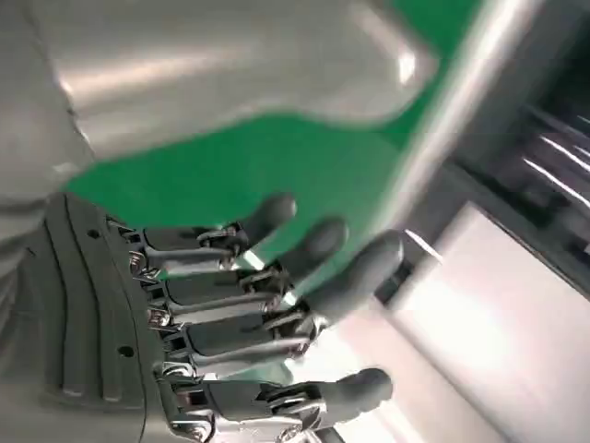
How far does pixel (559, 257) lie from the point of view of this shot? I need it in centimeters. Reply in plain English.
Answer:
In camera coordinates, pixel (559, 257) has a depth of 270.9 cm.
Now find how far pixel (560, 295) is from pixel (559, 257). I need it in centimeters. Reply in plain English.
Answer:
Measured in 3D, the distance from pixel (559, 257) to pixel (560, 295) is 26.9 cm.
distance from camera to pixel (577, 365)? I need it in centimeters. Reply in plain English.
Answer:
Seen from the camera, pixel (577, 365) lies at a depth of 270.4 cm.
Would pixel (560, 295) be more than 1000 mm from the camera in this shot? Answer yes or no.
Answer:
yes
